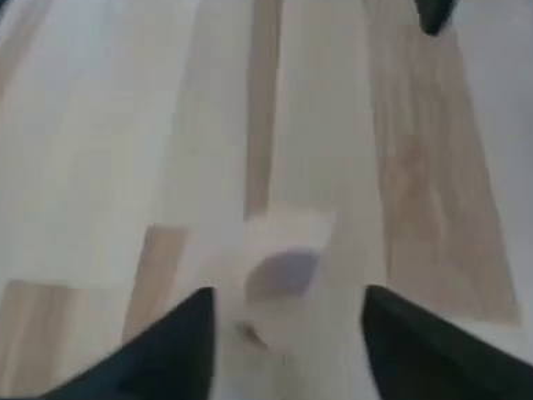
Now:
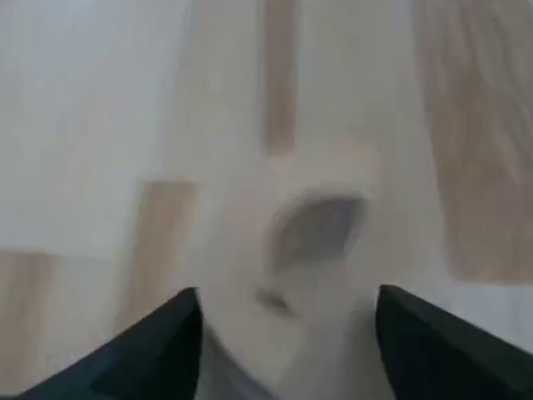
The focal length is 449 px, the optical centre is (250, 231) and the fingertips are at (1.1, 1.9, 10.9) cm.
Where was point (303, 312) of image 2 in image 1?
[272, 343]
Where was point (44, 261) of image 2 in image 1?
[64, 291]
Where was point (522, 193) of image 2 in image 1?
[447, 245]
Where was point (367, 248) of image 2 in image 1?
[324, 289]
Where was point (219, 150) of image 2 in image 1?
[206, 203]
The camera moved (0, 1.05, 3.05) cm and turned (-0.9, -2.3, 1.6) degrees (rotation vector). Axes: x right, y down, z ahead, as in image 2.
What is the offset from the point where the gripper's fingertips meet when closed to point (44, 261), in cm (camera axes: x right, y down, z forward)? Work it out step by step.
In image 1: (64, 291)
Lens distortion: small
Corrected for the turn = (64, 291) rotated by (0.9, 2.3, -1.6) degrees = (87, 288)
Parallax in x = 87 - 44 = 43 px
Pixels from centre = 87 - 250 = -163 px
Depth = (focal length · move right - pixels from centre · move ahead) / parallax = (449 · 0 - (-163) · 3.05) / 43 = (0 - (-497.15)) / 43 = 497.15 / 43 = 11.6 cm
Right of the camera = (x - centre x) · depth / focal length = (44 - 250) · 11.6 / 449 = -5.3 cm
Down from the camera = (y - centre y) · depth / focal length = (261 - 231) · 11.6 / 449 = 0.8 cm
From the fingertips = (right, down, depth) - fingertips = (-5.3, 0.8, 11.6) - (1.1, 1.9, 10.9) = (-6.4, -1.1, 0.7) cm
Between the fingers? no
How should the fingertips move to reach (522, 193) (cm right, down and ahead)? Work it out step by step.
In image 1: (447, 245)
Lens distortion: small
Corrected for the turn = (447, 245) rotated by (0.9, 2.3, -1.6) degrees = (469, 232)
Parallax in x = 469 - 522 = -53 px
Pixels from centre = 469 - 250 = 219 px
Depth = (focal length · move right - pixels from centre · move ahead) / parallax = (449 · 0 - 219 · 3.05) / (-53) = (0 - 667.95) / (-53) = -667.95 / (-53) = 12.6 cm
Right of the camera = (x - centre x) · depth / focal length = (522 - 250) · 12.6 / 449 = 7.6 cm
Down from the camera = (y - centre y) · depth / focal length = (193 - 231) · 12.6 / 449 = -1.1 cm
From the fingertips = (right, down, depth) - fingertips = (7.6, -1.1, 12.6) - (1.1, 1.9, 10.9) = (6.5, -3.0, 1.7) cm
Between the fingers? no
